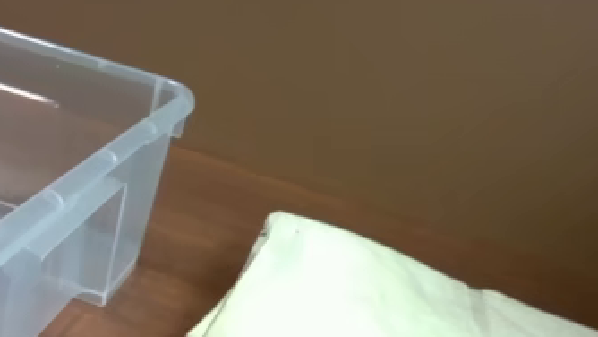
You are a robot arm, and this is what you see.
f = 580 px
Question: depth check: the surface at (478, 316) beyond the surface at (564, 181)? (Y/N)
Answer: N

Question: Is the surface at (301, 101) nearer the camera than the surface at (106, 316) is? (Y/N)
Answer: N

Question: distance camera the surface at (543, 203)
Reply in plain English.
Answer: The range from the camera to the surface at (543, 203) is 61 centimeters.

Question: Where along the depth axis is the surface at (505, 264), counting from the camera? Reply in plain English.
Answer: Relative to the camera, the surface at (505, 264) sits at a depth of 60 centimeters.

Question: Distance of the surface at (81, 244) from the lens? Reply in plain English.
Answer: The scene depth at the surface at (81, 244) is 33 centimeters.

